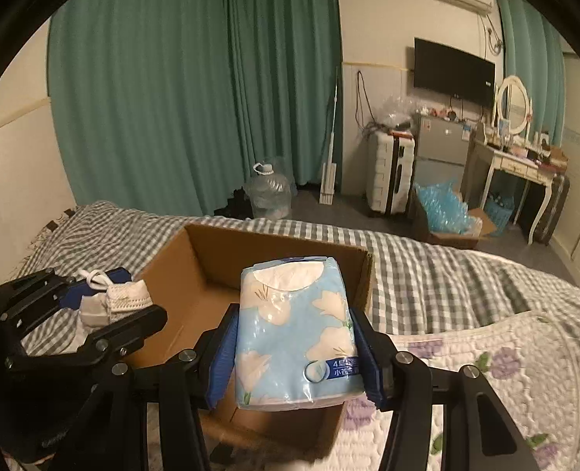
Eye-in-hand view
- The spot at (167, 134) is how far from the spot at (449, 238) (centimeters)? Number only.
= 166.6
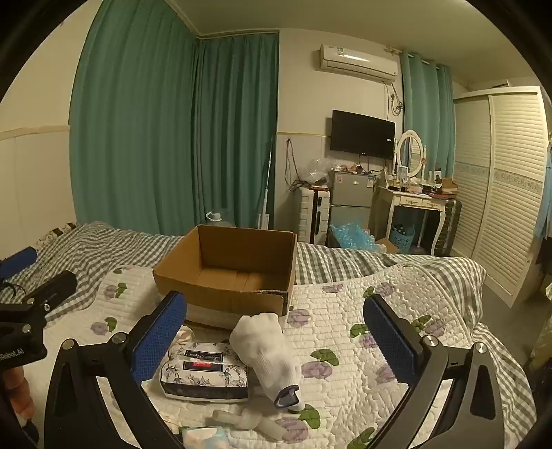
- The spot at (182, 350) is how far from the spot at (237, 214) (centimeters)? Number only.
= 208.6
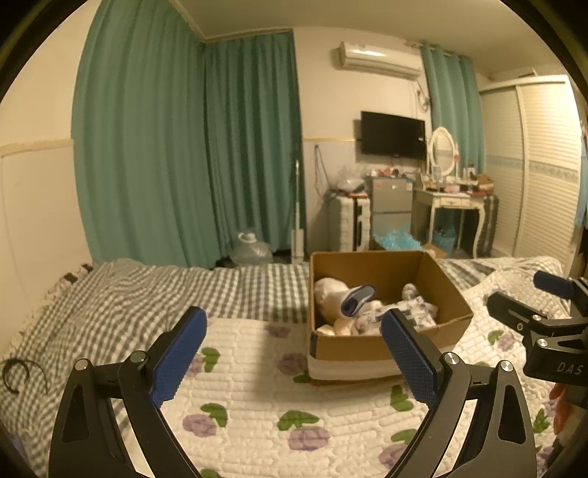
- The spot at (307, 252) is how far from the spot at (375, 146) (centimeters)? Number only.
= 120.8
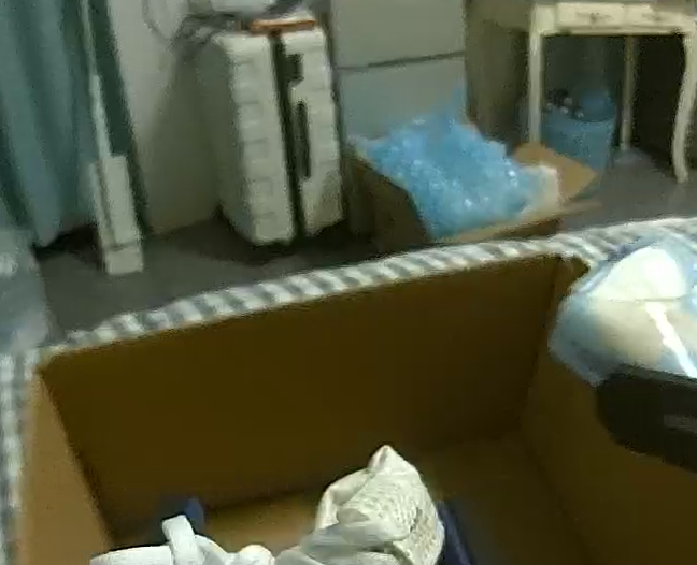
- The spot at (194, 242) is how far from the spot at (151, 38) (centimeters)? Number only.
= 62.1
